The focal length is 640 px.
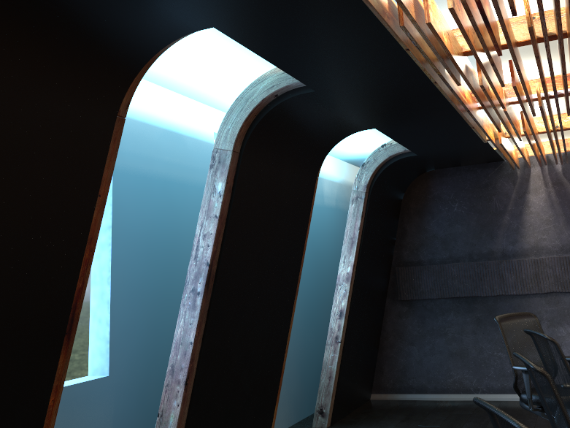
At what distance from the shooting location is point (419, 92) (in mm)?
4933

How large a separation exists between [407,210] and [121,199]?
493cm

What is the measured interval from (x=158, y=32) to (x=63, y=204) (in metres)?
1.03

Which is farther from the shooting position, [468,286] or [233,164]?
[468,286]

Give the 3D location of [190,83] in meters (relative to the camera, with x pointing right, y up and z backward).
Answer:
(-0.92, 1.25, -6.12)

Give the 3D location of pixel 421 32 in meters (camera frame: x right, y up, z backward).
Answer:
(0.73, 0.96, -3.30)

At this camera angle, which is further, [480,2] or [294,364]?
[294,364]

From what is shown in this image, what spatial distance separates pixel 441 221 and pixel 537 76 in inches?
121

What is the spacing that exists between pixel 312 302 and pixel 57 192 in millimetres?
6054

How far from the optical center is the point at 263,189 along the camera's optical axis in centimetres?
541

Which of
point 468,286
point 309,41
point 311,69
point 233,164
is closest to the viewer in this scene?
point 309,41

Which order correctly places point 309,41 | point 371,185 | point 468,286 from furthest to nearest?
point 468,286 > point 371,185 > point 309,41

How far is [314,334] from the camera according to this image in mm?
9048

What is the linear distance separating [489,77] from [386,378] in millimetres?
6016

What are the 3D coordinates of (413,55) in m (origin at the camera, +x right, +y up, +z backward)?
(0.77, 0.93, -3.69)

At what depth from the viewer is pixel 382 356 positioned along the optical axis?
30.8 ft

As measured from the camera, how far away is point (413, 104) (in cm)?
529

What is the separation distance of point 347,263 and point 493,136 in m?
2.38

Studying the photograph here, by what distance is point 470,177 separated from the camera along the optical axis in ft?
29.4

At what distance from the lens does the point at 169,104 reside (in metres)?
6.27

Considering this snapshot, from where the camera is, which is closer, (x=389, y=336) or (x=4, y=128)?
(x=4, y=128)

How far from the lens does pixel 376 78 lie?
14.8 ft

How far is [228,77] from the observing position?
5968 mm
